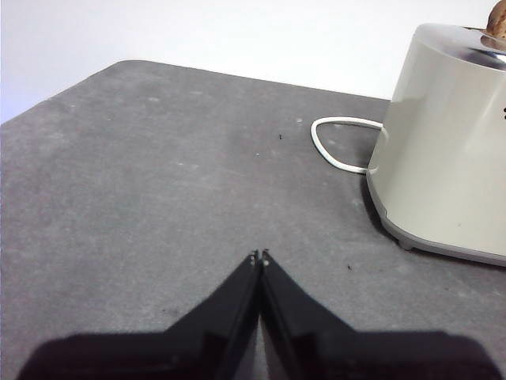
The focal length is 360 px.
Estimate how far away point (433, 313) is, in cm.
27.8
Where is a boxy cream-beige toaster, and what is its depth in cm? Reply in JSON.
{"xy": [443, 142], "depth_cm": 27.9}
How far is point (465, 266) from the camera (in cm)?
32.9
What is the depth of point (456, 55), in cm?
25.6
